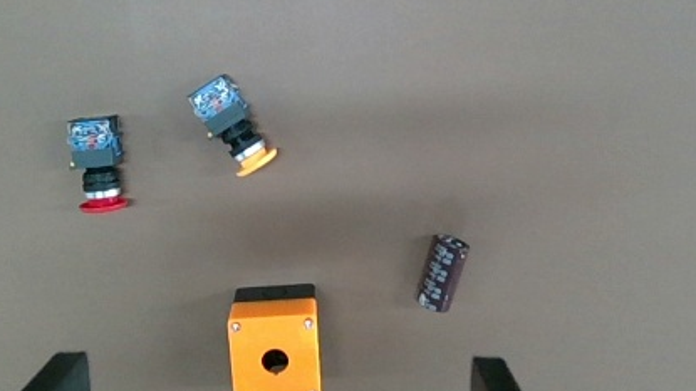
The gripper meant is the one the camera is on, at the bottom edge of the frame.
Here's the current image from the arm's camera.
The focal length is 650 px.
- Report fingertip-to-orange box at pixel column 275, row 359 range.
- ~0.416 m
